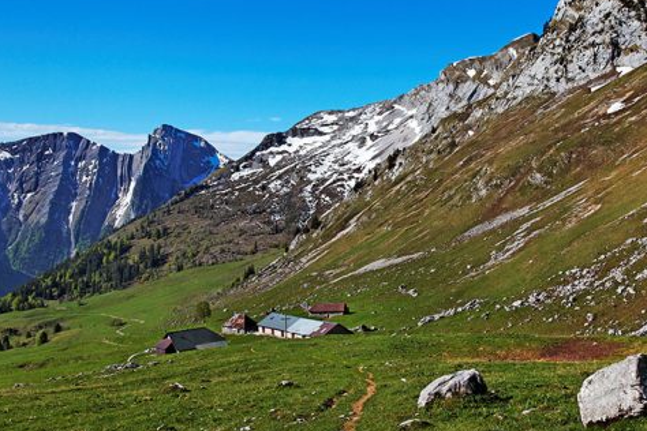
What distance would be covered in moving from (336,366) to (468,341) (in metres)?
13.6

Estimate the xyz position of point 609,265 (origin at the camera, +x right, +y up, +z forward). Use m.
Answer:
(34.27, -6.01, 68.05)

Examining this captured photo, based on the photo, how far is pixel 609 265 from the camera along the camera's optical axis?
6805 centimetres

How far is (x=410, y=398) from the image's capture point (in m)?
33.9

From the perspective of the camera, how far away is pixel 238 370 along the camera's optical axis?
59.6 m

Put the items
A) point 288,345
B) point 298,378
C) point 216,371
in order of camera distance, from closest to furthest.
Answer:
point 298,378 < point 216,371 < point 288,345

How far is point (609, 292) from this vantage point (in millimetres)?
63293

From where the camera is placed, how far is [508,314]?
73.0m

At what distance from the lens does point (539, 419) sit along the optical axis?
24460 mm

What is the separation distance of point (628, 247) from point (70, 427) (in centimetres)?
6127

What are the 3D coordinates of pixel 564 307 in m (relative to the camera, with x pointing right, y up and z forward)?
(27.68, -10.58, 65.96)

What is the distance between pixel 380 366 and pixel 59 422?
24.7 m

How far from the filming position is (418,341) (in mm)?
62235

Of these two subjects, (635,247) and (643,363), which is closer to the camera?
(643,363)

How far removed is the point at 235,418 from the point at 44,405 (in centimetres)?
1988

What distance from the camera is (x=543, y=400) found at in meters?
27.8

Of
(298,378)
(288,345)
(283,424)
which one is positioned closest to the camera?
(283,424)

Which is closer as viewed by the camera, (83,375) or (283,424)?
(283,424)

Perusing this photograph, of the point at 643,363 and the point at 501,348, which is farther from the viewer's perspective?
the point at 501,348

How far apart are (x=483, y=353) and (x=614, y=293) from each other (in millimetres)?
19827

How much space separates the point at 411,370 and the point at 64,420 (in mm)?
24182

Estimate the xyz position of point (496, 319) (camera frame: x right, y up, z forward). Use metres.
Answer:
(21.97, -13.22, 73.79)

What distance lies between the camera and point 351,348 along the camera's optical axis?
65162 millimetres
